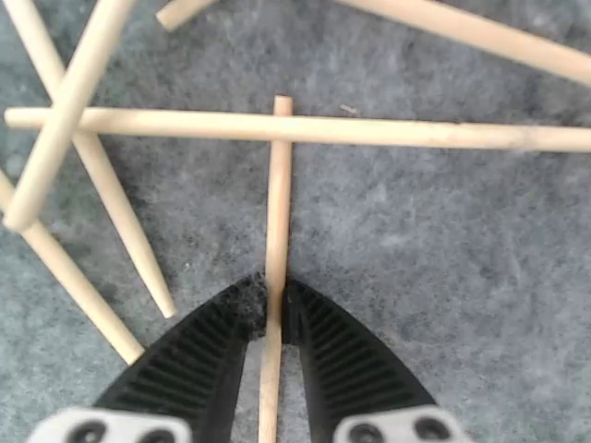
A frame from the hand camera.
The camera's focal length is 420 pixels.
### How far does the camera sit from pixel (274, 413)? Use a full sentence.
The camera sees pixel (274, 413) at a depth of 140mm.

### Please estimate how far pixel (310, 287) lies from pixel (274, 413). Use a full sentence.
Pixel (274, 413) lies at a distance from pixel (310, 287) of about 50mm.

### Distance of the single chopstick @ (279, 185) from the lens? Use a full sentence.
Looking through the camera, the single chopstick @ (279, 185) is about 114mm away.

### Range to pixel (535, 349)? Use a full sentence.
The estimated depth of pixel (535, 349) from the camera is 133mm.

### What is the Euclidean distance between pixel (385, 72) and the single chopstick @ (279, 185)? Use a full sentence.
A string stretched from pixel (385, 72) to the single chopstick @ (279, 185) would measure 40mm.

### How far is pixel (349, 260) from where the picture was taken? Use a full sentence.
Measured from the camera, pixel (349, 260) is 124mm away.

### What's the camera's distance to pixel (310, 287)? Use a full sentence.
Pixel (310, 287) has a depth from the camera of 122mm.

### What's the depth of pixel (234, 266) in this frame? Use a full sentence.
The range from the camera to pixel (234, 266) is 125mm.

